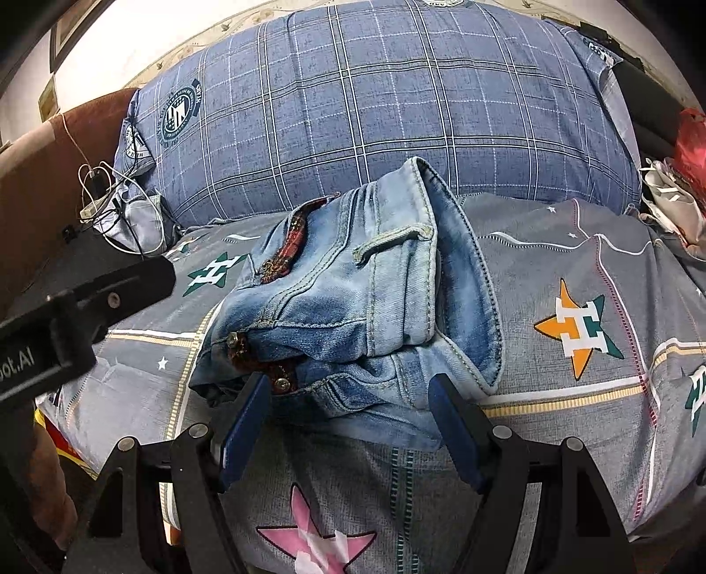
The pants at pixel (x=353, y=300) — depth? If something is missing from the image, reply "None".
around 170 millimeters
